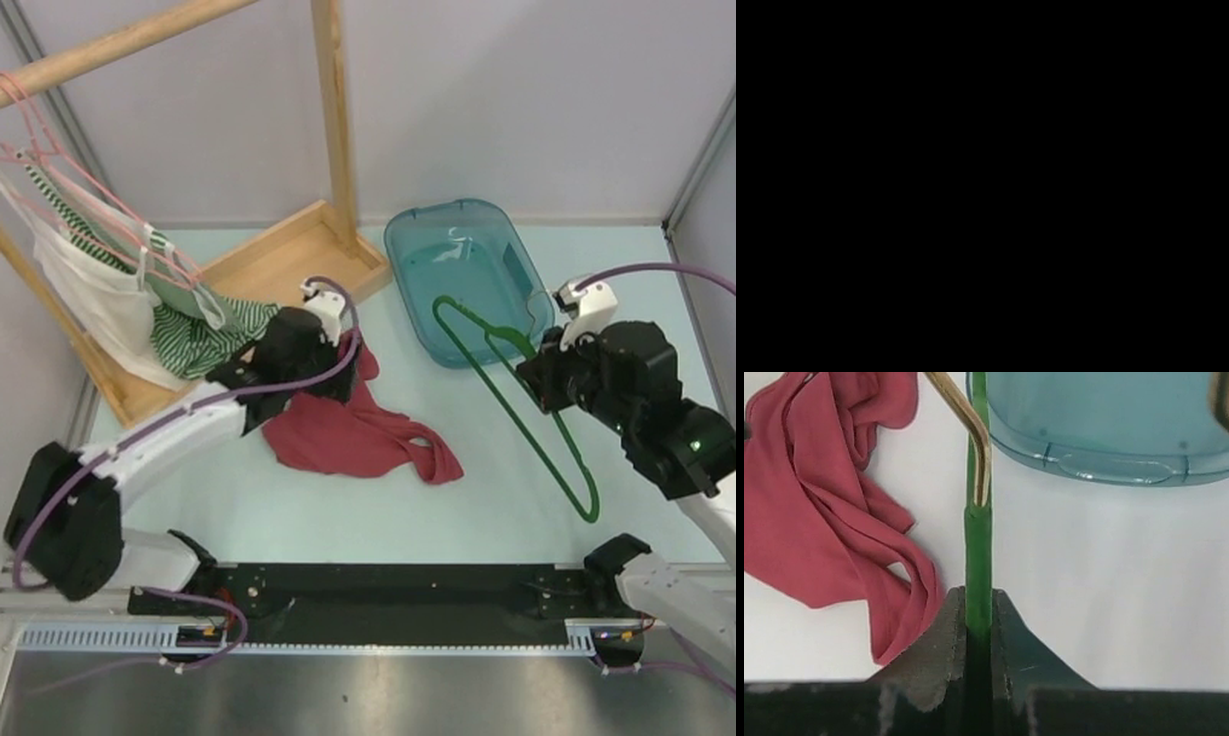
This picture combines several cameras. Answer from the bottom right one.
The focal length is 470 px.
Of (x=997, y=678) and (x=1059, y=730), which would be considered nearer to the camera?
(x=1059, y=730)

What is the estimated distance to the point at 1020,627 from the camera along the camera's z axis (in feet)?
0.358

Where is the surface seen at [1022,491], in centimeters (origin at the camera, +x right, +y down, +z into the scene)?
(3.3, -5.8, 43.6)

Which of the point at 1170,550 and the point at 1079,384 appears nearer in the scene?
the point at 1170,550

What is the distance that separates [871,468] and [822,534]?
0.295 feet

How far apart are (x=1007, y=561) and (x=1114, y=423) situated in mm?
163

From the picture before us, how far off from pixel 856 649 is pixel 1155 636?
0.850ft

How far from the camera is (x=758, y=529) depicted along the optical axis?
43.1 cm

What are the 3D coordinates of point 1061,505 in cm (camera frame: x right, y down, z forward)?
(6.8, -4.4, 42.7)

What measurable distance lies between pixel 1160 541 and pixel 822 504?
0.977 ft

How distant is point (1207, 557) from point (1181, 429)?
0.392ft

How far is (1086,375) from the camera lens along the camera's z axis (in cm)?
45.1

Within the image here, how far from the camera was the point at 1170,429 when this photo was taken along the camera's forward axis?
1.398 feet

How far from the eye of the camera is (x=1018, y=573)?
420 millimetres

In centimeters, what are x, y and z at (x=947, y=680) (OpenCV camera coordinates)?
(-0.6, 2.1, 7.8)

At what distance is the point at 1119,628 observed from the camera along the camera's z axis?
39.6 cm

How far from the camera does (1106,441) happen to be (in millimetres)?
433

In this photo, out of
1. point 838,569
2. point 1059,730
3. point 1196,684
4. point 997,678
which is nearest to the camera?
point 1059,730

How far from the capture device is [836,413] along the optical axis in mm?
407

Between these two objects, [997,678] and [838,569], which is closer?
[997,678]

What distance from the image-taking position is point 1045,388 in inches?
17.87

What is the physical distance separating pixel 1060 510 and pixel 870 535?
0.170 m

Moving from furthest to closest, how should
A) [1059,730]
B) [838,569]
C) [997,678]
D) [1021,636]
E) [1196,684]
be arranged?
[838,569], [1196,684], [1021,636], [997,678], [1059,730]
